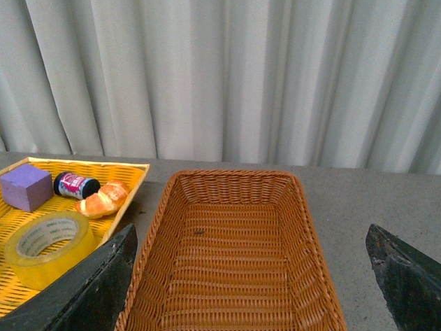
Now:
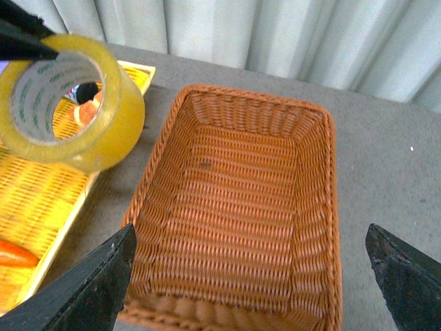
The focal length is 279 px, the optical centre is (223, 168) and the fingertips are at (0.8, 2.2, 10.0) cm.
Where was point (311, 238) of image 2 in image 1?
[303, 273]
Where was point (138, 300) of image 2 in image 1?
out of view
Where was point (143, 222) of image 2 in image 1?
[147, 281]
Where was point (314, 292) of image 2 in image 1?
[318, 320]
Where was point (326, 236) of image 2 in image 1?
[314, 265]
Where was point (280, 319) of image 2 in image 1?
out of view
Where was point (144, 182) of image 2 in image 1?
[147, 244]
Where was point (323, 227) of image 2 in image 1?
[311, 259]
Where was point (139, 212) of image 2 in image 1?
[143, 270]
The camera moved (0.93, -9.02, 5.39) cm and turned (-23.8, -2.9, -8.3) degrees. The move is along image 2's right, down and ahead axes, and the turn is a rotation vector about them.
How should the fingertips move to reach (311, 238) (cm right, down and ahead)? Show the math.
Match in image 1: (303, 273)
Lens distortion: small
Corrected for the turn = (303, 273) rotated by (23.8, 2.9, 8.3) degrees = (305, 164)
Parallax in y = 164 − 238 = -74 px
Pixels from centre = 164 − 168 = -4 px
Depth = (focal length × move down − pixels from centre × move ahead) / parallax = (279 × (-9.02) − (-4) × 5.39) / (-74) = (-2516.58 − (-21.56)) / (-74) = -2495.02 / (-74) = 33.7 cm
Right of the camera = (x − centre x) × depth / focal length = (311 − 223) × 33.7 / 279 = 10.6 cm
Down from the camera = (y − centre y) × depth / focal length = (238 − 168) × 33.7 / 279 = 8.5 cm
Offset = (right, down, depth) − fingertips = (10.6, 8.5, 33.7) − (0.8, 2.2, 10.0) = (9.8, 6.3, 23.7) cm
Between the fingers? no
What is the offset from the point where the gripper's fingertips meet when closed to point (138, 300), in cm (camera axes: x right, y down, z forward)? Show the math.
Match in image 1: out of view, so can't triangulate
Depth by eye ≈ 28.3 cm
Right of the camera = (x − centre x) × depth / focal length = (138 − 223) × 28.3 / 279 = -8.6 cm
Down from the camera = (y − centre y) × depth / focal length = (300 − 168) × 28.3 / 279 = 13.4 cm
Offset = (right, down, depth) − fingertips = (-8.6, 13.4, 28.3) − (0.8, 2.2, 10.0) = (-9.4, 11.2, 18.3) cm
Between the fingers? no
